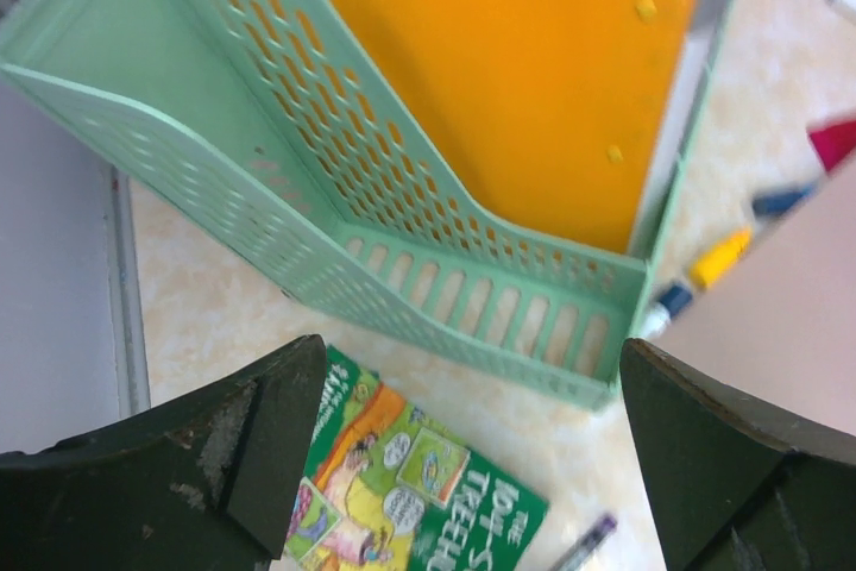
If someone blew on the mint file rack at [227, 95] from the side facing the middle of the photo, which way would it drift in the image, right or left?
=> Left.
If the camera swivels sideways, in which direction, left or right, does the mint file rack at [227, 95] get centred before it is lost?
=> Left.
